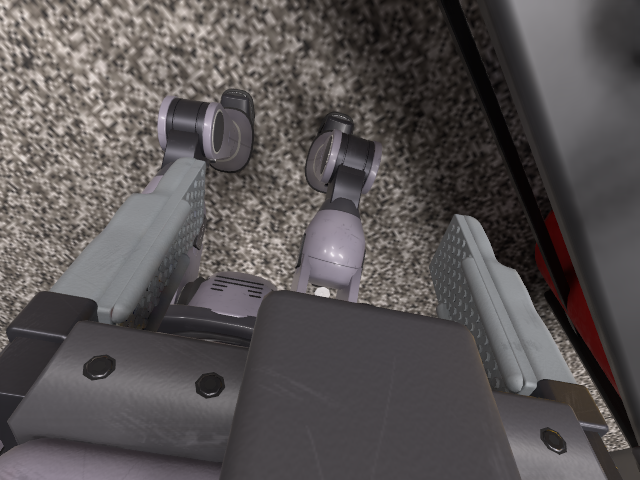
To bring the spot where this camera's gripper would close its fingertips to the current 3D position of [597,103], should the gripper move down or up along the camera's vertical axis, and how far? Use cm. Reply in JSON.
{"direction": "up", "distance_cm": 9.8}

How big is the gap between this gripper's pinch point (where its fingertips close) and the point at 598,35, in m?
0.271

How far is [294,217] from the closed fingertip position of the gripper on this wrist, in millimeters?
1240

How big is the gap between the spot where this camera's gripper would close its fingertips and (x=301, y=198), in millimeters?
1197

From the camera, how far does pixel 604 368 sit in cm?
105.5

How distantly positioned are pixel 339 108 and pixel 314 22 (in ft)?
0.762

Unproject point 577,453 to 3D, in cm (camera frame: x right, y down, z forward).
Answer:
(4.5, 3.7, 7.0)

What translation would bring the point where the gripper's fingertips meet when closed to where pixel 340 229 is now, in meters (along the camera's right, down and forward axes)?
(0.034, -0.010, 0.548)

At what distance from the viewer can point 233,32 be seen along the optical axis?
3.464 ft

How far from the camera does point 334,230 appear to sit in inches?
27.68

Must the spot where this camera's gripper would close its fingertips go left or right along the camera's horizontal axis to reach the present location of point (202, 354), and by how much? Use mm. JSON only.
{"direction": "left", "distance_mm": 23}

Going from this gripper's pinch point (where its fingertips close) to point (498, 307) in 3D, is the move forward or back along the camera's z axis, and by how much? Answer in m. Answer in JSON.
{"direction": "back", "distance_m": 0.044}

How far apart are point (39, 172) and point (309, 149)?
3.043ft

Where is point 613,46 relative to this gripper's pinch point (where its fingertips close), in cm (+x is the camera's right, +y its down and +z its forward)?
(21.0, -13.1, 13.1)

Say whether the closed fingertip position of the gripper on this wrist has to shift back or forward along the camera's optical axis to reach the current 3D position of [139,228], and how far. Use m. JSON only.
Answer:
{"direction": "back", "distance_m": 0.051}

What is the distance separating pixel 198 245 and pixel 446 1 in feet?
2.129

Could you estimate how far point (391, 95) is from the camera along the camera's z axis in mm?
1134

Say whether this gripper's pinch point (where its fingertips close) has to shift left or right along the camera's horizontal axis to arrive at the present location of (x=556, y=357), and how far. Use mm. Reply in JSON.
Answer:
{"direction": "right", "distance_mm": 58}

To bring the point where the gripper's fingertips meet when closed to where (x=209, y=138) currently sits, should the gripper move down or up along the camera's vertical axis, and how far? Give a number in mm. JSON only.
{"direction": "up", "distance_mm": 179}

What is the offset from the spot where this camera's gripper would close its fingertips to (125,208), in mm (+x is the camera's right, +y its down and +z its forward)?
(-57, 0, -45)
